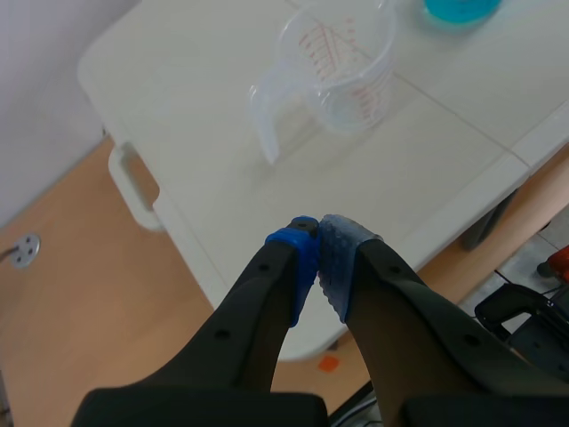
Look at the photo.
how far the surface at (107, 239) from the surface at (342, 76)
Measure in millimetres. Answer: ~538 millimetres.
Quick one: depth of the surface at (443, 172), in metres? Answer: ~0.290 metres.
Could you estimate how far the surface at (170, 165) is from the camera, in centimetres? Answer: ~38.0 centimetres.
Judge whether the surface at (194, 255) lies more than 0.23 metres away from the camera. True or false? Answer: True.
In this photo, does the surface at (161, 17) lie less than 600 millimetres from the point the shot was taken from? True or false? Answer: True.
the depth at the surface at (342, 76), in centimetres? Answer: ~35.4 centimetres.
